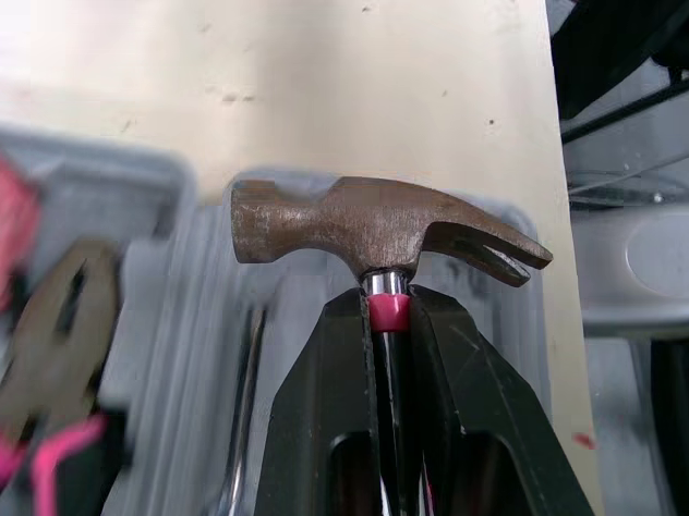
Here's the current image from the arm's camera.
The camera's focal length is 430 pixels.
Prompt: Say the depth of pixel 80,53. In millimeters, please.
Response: 176 mm

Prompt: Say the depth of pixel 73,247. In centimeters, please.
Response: 14 cm

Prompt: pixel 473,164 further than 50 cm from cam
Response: no

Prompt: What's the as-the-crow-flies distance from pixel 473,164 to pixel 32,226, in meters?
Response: 0.17 m

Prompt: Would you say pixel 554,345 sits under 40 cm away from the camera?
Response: yes

